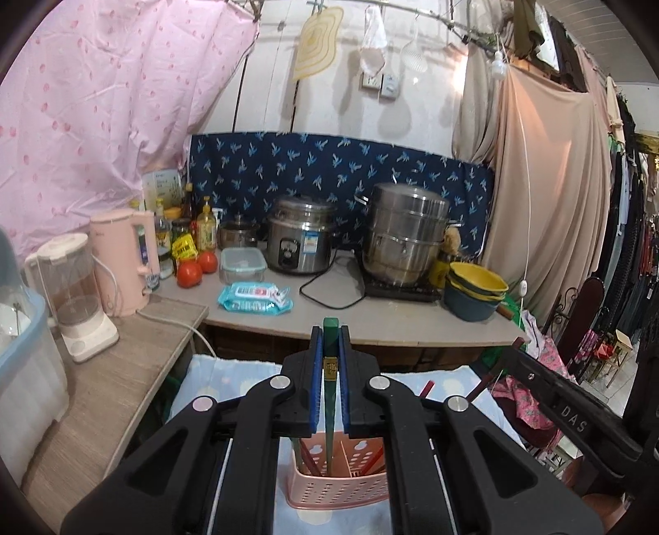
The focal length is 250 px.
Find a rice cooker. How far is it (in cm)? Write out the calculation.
Pixel: (298, 234)
Opposite edges: (296, 275), (302, 198)
Apparent size = √((302 - 296)² + (275 - 198)²) = 77 px
Real size ≈ 26.6 cm
Depth = focal length × real size / apparent size = 250 × 26.6 / 77 = 86.4 cm
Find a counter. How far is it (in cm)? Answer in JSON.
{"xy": [370, 320], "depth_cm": 70.9}
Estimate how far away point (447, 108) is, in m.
1.016
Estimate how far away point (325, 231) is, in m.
0.876
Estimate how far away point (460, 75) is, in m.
0.935
